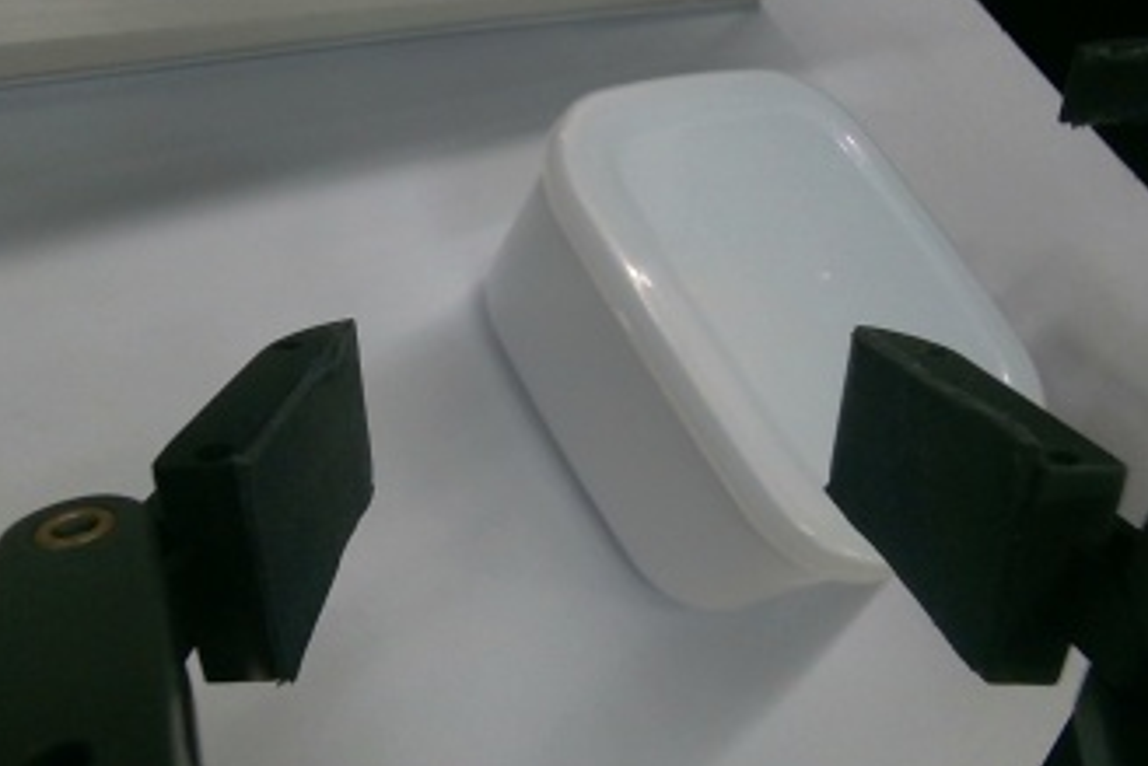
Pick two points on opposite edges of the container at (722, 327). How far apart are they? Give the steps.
True span ≈ 12.1 cm
Edges: (569, 463), (915, 201)
Span in pixels = √((915 − 569)² + (463 − 201)²) = 434 px
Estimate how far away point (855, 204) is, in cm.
20.3
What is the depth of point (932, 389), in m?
0.088
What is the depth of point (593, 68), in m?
0.288
